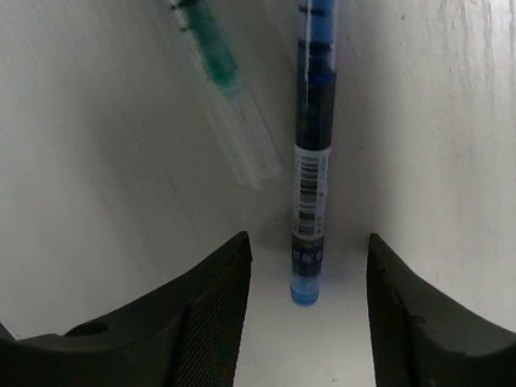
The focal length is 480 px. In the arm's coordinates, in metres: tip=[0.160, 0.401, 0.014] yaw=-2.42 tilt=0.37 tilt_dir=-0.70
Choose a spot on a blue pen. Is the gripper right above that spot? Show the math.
Blue pen: at (316, 99)
Going straight down, the gripper lands at: (307, 243)
Offset right in the picture ≈ 0.003 m
Offset up in the picture ≈ 0.051 m
Picture right, in the arm's axes = (cos(yaw), sin(yaw)) = (cos(-2.42), sin(-2.42)) = (-0.751, -0.661)
Picture up, in the arm's axes = (-sin(yaw), cos(yaw)) = (0.661, -0.751)
Move = offset right * picture right + offset up * picture up = 0.003 * (-0.751, -0.661) + 0.051 * (0.661, -0.751) = (0.031, -0.040) m
Target = tip + move = (0.160, 0.401) + (0.031, -0.040) = (0.191, 0.361) m
Length of the move = sqrt(0.031^2 + (-0.040)^2) = 0.051 m
Lined up (within 0.02 m)? 0.051 >= 0.02, so no
